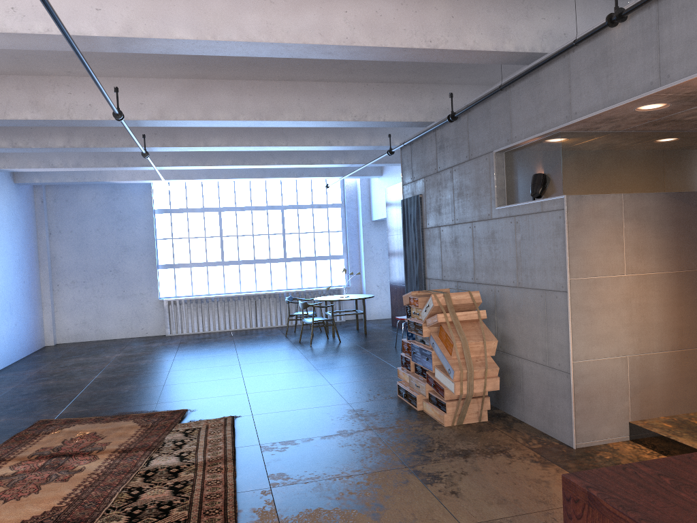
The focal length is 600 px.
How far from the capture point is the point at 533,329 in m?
5.66

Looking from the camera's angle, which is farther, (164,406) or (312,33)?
(164,406)

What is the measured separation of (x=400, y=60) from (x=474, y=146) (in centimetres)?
159

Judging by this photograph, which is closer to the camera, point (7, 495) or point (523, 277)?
point (7, 495)

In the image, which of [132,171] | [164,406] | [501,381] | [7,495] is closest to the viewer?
[7,495]

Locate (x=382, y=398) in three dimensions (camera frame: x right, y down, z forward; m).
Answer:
(0.10, 1.47, 7.17)

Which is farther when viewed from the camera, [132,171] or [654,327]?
[132,171]

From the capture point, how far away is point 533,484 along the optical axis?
4.41m

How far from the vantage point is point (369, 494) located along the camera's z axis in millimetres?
4374

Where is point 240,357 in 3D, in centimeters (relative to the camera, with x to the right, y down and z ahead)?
(-234, 146, 1058)

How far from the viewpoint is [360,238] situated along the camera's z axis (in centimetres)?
1541

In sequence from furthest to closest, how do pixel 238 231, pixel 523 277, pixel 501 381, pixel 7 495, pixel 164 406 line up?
pixel 238 231 > pixel 164 406 > pixel 501 381 > pixel 523 277 > pixel 7 495

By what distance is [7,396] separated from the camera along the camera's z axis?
8369 millimetres

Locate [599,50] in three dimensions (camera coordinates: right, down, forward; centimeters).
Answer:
(167, -167, 448)

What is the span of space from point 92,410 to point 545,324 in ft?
17.8

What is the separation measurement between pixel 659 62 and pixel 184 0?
347cm

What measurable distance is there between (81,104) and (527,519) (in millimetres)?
6509

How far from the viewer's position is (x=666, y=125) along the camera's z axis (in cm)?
522

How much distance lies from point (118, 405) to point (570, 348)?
5516mm

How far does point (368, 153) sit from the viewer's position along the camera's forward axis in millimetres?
11879

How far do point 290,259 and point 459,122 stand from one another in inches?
349

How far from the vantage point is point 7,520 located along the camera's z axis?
4179 mm

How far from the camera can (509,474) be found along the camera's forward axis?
15.1 ft
